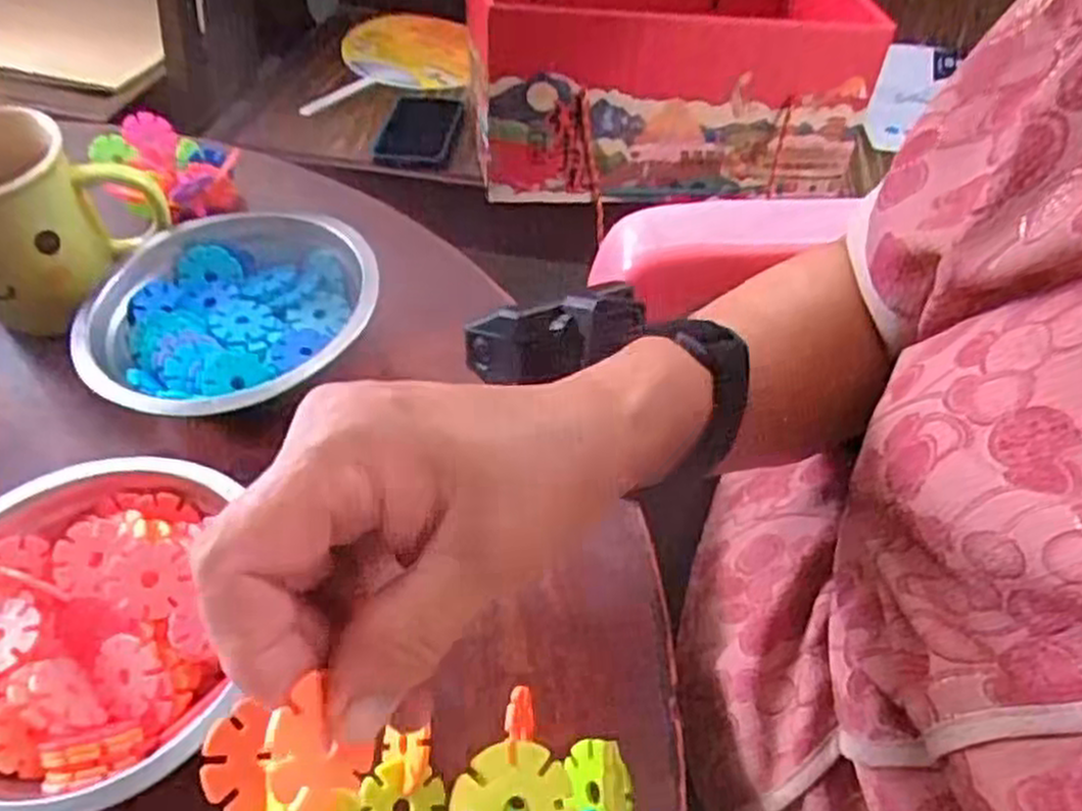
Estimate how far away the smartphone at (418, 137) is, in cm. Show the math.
Opposite edges: (379, 133), (461, 133)
Actual size parallel to the image plane ≈ 9.6 cm
Size in pixels = 461 - 379 = 82 px
Focal length ≈ 810 px
Depth = focal length × actual size / size in pixels = 810 × 9.6 / 82 = 94.8 cm
